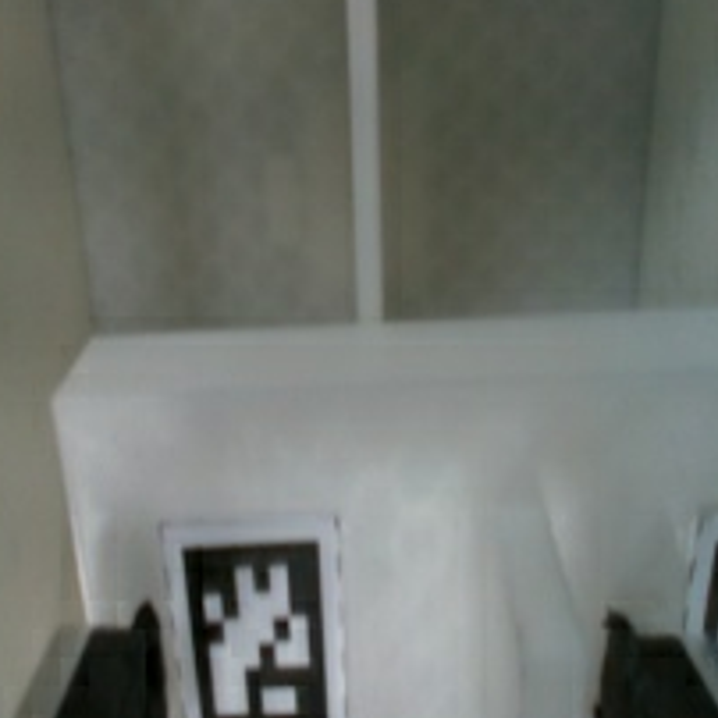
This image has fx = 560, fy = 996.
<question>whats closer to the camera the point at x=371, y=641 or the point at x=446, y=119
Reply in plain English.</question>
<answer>The point at x=371, y=641 is closest.</answer>
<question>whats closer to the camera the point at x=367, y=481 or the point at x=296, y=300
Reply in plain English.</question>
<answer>The point at x=367, y=481 is closest.</answer>
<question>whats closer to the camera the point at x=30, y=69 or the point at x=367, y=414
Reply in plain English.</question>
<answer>The point at x=367, y=414 is closest.</answer>
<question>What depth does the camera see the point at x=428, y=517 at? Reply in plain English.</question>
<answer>7.9 centimetres, roughly.</answer>
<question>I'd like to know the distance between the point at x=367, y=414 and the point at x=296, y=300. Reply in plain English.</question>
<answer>It's about 5.6 centimetres.</answer>
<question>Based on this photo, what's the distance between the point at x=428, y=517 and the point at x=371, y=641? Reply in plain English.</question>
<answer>roughly 1.5 centimetres</answer>
